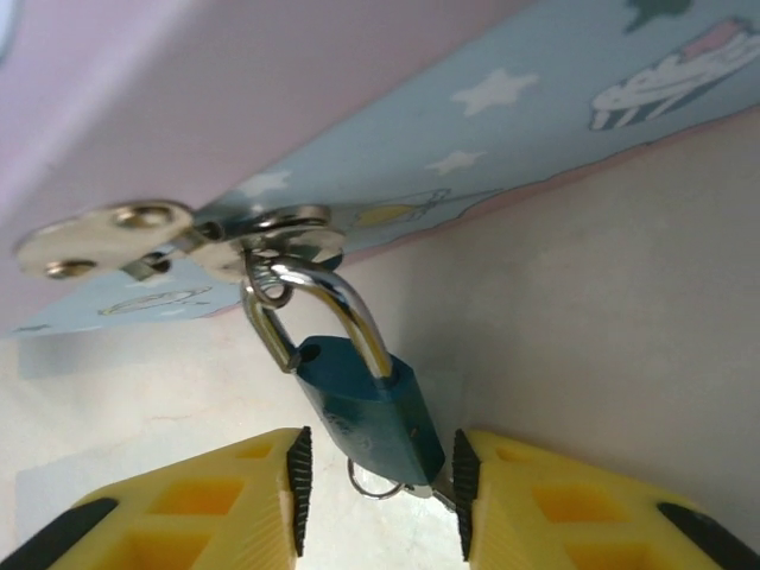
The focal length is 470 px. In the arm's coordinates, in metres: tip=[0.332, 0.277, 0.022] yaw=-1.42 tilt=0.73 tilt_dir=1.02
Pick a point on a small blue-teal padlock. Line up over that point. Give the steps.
Small blue-teal padlock: pixel (369, 410)
Going straight down, the gripper lands at: (384, 451)
Gap right in the image ≈ 0.008 m (measured in the arm's xy plane; from this camera angle, the point appears left of the landing spot)
Gap up in the image ≈ 0.013 m
Image right, in the arm's axes = (cos(yaw), sin(yaw)) = (cos(-1.42), sin(-1.42)) = (0.150, -0.989)
Image up, in the arm's axes = (-sin(yaw), cos(yaw)) = (0.989, 0.150)
Move = gap right × image right + gap up × image up = 0.008 × (0.150, -0.989) + 0.013 × (0.989, 0.150) = (0.014, -0.006) m
Target = tip + move = (0.332, 0.277) + (0.014, -0.006) = (0.346, 0.271) m
Length of the move = √(0.014² + (-0.006)²) = 0.015 m
Lined up before moving (within 0.02 m)? 0.015 < 0.02, so yes
